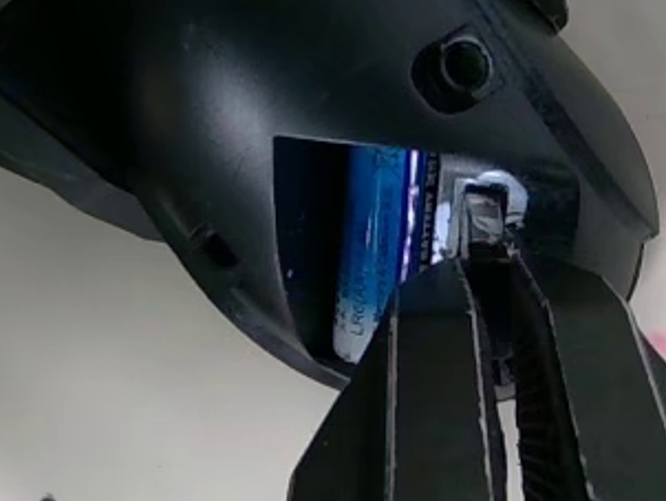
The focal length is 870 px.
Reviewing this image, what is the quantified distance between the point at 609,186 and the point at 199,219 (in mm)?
55

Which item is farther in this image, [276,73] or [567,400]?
[276,73]

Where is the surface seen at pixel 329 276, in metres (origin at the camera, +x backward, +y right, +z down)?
(-0.122, -0.001, 0.004)

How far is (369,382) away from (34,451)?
11.9cm

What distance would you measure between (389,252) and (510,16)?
3.5 centimetres

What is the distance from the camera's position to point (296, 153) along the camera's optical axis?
0.11m

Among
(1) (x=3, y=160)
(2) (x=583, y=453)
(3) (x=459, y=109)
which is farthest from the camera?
(1) (x=3, y=160)

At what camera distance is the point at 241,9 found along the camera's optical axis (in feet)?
0.35

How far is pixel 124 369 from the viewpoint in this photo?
0.16 meters

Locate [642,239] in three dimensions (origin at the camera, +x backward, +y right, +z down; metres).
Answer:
(-0.121, 0.044, -0.002)

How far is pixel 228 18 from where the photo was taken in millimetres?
109

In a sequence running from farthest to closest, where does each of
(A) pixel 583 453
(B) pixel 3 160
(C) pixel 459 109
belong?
(B) pixel 3 160
(C) pixel 459 109
(A) pixel 583 453

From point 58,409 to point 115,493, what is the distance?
0.76 inches

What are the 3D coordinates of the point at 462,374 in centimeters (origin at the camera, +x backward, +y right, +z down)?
(-7.2, 1.1, 1.0)

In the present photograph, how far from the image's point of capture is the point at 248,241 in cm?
11.7

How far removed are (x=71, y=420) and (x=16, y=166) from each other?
0.192 ft

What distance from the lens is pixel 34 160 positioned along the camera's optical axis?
0.13 meters

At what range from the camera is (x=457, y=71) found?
10.7cm

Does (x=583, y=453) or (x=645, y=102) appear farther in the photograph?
(x=645, y=102)

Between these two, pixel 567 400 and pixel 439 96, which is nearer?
pixel 567 400

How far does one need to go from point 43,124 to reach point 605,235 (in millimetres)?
80

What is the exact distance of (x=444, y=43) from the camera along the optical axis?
4.12 inches

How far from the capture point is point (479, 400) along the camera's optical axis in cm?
6.9
